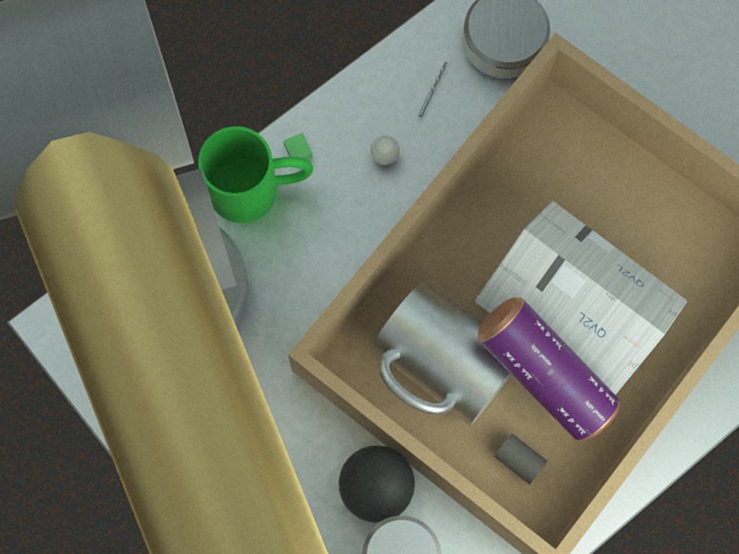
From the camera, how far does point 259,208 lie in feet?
4.29

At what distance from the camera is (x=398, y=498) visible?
120.8 centimetres

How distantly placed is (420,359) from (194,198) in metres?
0.25

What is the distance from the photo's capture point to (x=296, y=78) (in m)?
2.15

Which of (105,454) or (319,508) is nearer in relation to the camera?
(319,508)

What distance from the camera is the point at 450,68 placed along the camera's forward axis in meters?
1.38

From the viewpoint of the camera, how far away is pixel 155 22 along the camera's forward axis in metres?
2.18

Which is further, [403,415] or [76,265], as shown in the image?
[403,415]

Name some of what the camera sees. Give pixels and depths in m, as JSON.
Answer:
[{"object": "block", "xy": [298, 146], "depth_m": 1.339}]

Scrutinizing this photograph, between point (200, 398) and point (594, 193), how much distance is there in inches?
30.14

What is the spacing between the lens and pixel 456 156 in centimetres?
127.3

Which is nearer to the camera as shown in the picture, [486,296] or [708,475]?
[486,296]

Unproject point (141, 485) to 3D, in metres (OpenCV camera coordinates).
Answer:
(-0.109, 0.100, 0.655)

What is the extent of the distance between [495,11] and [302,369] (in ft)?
1.34

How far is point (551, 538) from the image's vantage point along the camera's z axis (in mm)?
1255

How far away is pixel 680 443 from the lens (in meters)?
1.28

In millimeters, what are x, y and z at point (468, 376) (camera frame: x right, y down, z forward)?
(88, 88, 1213)

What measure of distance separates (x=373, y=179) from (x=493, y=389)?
26.0 centimetres
